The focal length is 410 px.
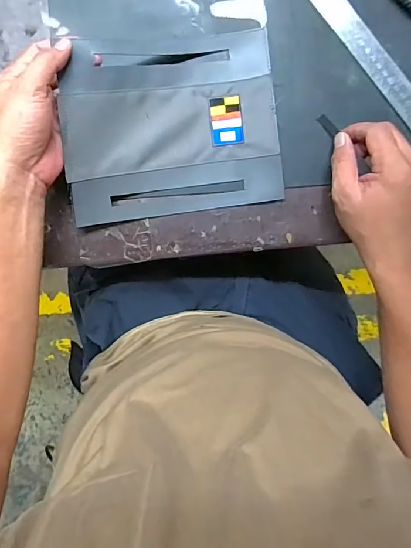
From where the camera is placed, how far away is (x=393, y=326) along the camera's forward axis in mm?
412

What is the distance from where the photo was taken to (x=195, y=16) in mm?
388

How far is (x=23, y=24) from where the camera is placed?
1.258ft

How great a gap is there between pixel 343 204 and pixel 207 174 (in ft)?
0.45

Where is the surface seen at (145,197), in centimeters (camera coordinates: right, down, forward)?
(-6.5, -8.4, 42.5)

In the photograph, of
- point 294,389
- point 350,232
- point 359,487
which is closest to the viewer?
point 359,487

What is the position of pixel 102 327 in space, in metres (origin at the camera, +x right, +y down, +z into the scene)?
(-0.127, 0.061, 0.500)

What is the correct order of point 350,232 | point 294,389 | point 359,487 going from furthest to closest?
point 350,232 > point 294,389 > point 359,487

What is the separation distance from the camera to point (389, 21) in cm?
40.8

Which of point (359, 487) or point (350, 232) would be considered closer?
point (359, 487)

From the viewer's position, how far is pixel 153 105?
1.298ft

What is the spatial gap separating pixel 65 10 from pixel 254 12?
7.55 inches

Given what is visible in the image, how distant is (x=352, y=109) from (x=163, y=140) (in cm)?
19.9

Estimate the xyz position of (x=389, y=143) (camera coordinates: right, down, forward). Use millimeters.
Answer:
(166, -122, 374)

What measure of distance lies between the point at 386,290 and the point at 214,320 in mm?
174

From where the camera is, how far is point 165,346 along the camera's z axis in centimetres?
41.1

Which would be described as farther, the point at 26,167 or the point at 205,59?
the point at 205,59

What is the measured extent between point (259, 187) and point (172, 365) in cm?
20.0

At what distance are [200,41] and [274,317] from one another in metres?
0.33

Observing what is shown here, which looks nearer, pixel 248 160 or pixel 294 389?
pixel 294 389

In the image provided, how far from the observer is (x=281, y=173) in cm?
42.3

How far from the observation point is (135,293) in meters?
0.50

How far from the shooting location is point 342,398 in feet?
1.30
